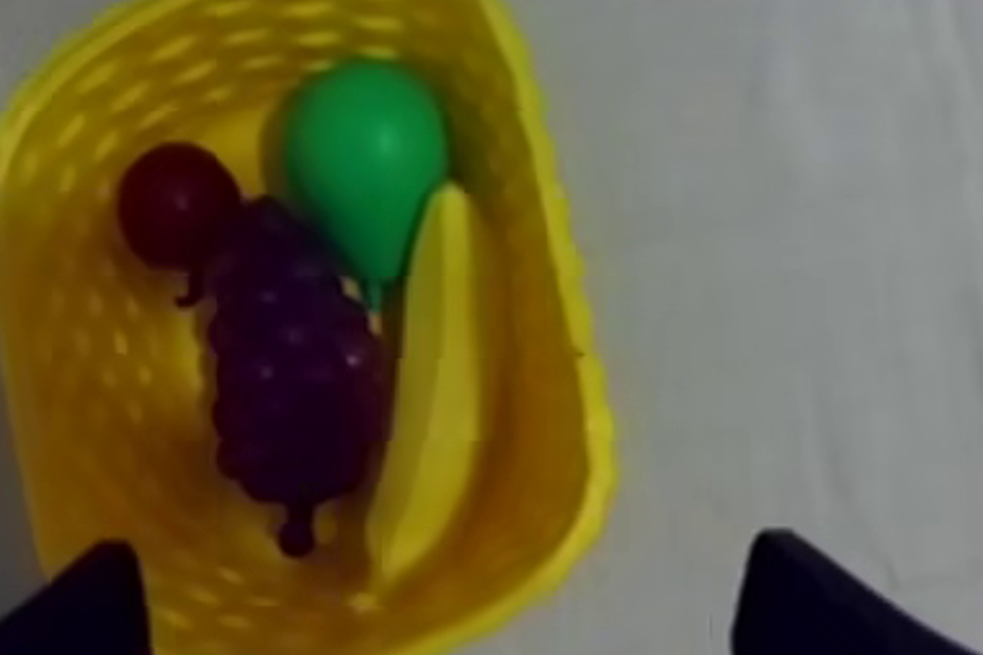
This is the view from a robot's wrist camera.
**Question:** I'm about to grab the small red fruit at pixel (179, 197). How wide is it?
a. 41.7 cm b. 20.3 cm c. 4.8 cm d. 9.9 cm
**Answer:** c

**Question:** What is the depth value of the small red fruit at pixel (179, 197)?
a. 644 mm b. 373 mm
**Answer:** b

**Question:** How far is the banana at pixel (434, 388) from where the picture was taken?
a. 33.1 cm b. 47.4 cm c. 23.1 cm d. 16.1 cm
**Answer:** a

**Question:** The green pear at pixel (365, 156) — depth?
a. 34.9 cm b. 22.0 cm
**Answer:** a

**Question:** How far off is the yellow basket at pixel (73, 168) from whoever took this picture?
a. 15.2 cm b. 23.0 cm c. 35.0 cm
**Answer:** c

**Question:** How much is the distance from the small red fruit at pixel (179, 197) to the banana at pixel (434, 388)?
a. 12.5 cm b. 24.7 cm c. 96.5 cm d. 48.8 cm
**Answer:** a

